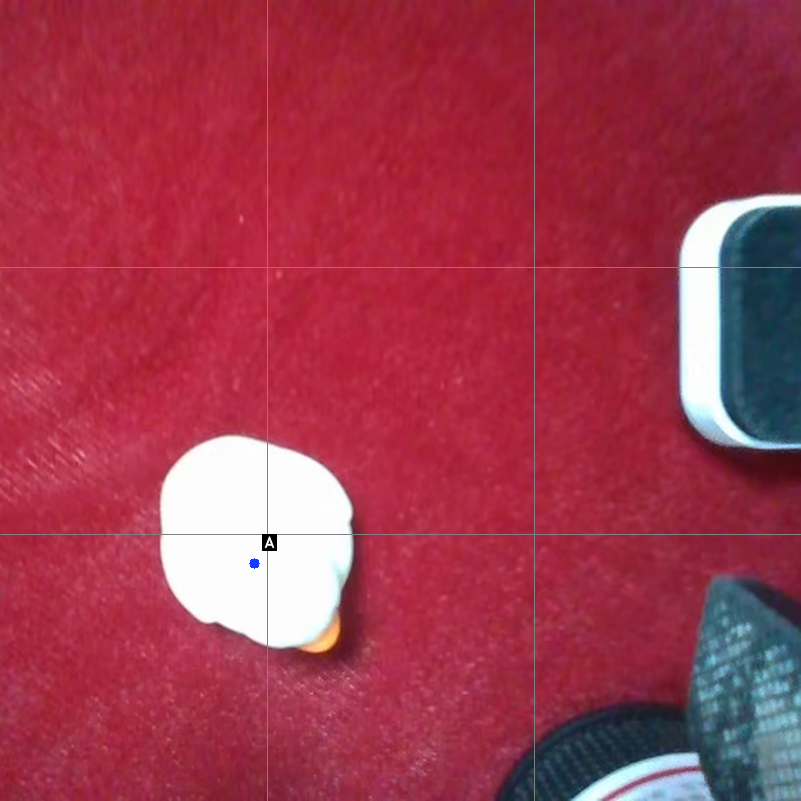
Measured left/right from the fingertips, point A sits 8 millimetres left.
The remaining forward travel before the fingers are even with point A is 93 millimetres.
